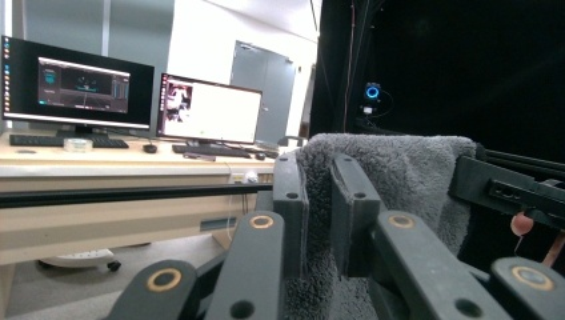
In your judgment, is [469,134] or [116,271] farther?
[116,271]

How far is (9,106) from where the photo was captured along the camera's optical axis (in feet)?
4.224

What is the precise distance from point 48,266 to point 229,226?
1.022m

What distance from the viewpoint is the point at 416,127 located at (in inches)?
52.79

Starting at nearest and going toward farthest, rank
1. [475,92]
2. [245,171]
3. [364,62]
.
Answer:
1. [475,92]
2. [364,62]
3. [245,171]

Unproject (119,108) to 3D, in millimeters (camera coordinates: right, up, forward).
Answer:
(-874, 275, 1536)

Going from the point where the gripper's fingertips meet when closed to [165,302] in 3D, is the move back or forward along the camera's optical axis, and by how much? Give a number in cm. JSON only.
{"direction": "back", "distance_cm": 6.1}

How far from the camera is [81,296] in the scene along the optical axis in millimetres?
1425

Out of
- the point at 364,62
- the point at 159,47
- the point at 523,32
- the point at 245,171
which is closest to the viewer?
the point at 523,32

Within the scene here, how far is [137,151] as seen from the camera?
1.417 meters

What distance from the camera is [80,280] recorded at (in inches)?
60.36

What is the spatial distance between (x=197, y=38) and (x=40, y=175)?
3.569 m

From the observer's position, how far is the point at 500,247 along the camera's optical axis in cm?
104.4

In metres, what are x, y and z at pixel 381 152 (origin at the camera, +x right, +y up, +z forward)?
(0.048, 0.004, 0.141)

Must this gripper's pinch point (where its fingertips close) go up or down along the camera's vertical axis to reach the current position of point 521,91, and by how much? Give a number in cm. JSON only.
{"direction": "up", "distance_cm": 25.1}

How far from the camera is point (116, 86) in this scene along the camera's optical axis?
1.503 m

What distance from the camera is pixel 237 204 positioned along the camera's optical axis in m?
1.677

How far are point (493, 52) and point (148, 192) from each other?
4.482ft

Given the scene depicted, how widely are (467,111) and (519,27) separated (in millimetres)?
322

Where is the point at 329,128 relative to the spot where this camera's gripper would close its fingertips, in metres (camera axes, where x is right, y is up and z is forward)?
(0.234, 0.172, 1.396)

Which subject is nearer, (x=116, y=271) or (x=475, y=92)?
(x=475, y=92)

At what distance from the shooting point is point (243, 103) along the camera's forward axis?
185.6cm

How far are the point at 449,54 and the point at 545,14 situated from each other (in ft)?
0.993

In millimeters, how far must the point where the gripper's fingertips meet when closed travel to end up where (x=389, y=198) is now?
53

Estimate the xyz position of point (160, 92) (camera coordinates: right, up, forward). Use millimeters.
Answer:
(-685, 378, 1613)

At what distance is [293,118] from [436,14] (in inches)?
168.71
